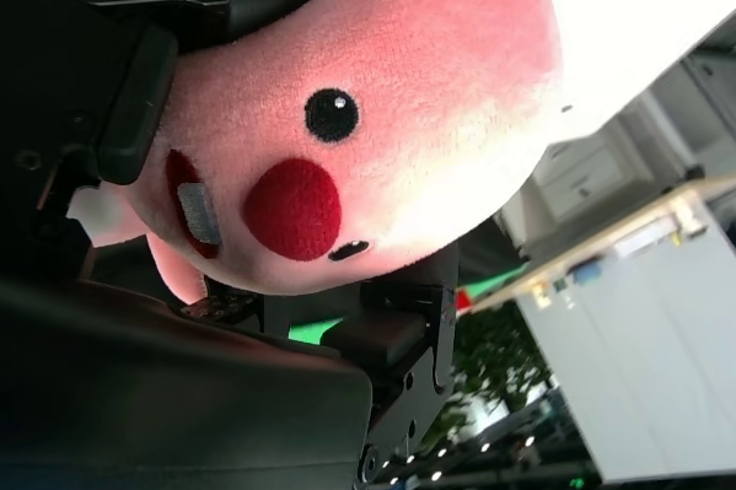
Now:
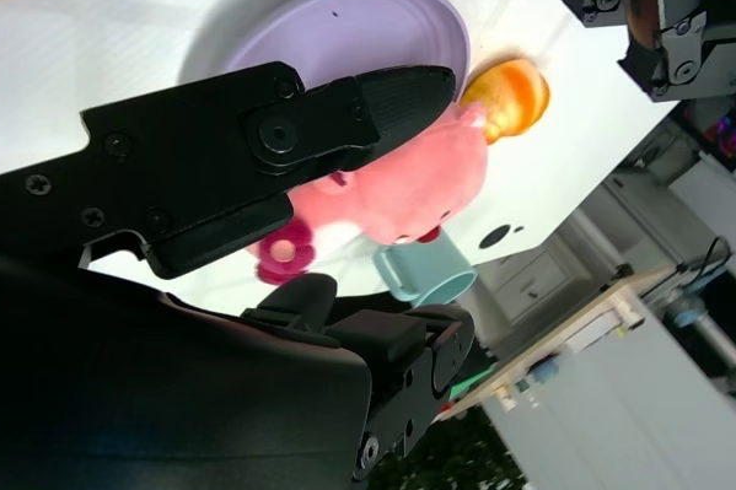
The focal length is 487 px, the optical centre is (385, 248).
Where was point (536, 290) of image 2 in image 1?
[588, 188]
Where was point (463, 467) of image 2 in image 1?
[493, 353]
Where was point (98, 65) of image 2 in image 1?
out of view
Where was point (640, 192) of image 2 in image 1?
[733, 83]
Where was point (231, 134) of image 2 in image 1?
moved
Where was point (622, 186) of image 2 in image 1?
[711, 74]
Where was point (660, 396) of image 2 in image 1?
[707, 310]
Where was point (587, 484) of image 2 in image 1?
[613, 386]
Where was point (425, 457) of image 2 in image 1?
[457, 341]
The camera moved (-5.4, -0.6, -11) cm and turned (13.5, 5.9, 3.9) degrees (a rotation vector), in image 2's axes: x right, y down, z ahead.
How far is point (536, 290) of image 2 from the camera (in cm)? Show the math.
Same point in image 1: (588, 188)
Lens distortion: small
Corrected for the turn = (588, 188) rotated by (-13.5, -5.9, -3.9) degrees = (530, 292)
Disparity in x = 530 − 536 = -6 px, too small to triangulate
Estimated depth ≈ 211.1 cm
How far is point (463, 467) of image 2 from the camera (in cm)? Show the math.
Same point in image 1: (493, 353)
Lens distortion: small
Corrected for the turn = (493, 353) rotated by (-13.5, -5.9, -3.9) degrees = (459, 472)
Disparity in y = 472 − 467 = 5 px, too small to triangulate
Estimated depth ≈ 483.5 cm
